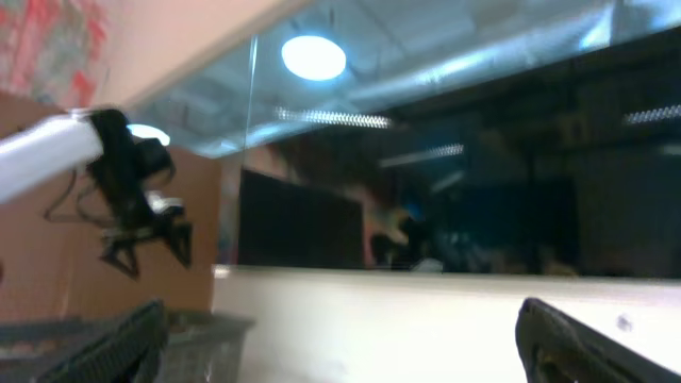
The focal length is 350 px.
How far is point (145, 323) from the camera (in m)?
0.09
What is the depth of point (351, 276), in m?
0.82
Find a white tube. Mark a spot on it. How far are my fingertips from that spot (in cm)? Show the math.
Where the fingertips would meet: pixel (336, 316), depth ≈ 9.5 cm
White tube: pixel (44, 150), depth ≈ 41.5 cm
Forward = object depth - fingertip depth = 41.5 - 9.5 = 32.0 cm
Right of the fingertips ≈ -35.6 cm
Down from the fingertips ≈ -8.3 cm
Straight-line distance = √(forward² + right² + down²) = √(32.0² + (-35.6)² + (-8.3)²) = 48.6 cm
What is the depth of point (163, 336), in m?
0.10
